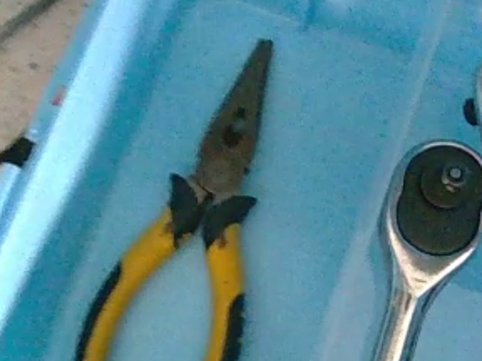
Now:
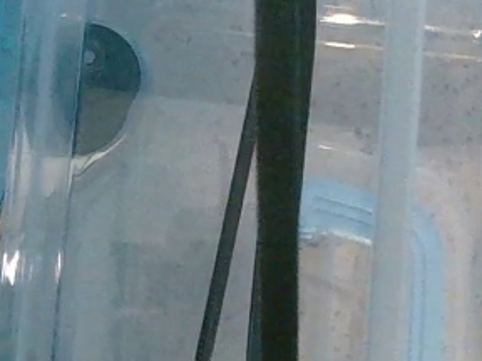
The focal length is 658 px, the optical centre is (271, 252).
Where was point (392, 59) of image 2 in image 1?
out of view
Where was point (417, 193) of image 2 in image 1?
out of view
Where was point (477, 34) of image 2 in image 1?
out of view
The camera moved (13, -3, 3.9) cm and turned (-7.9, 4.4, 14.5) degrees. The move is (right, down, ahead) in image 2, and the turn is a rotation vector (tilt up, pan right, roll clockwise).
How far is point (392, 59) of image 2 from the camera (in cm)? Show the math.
Same point in image 1: out of view, so can't triangulate
Depth by eye ≈ 23.7 cm
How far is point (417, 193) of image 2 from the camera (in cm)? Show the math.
Same point in image 1: out of view, so can't triangulate
Depth by eye ≈ 23.6 cm
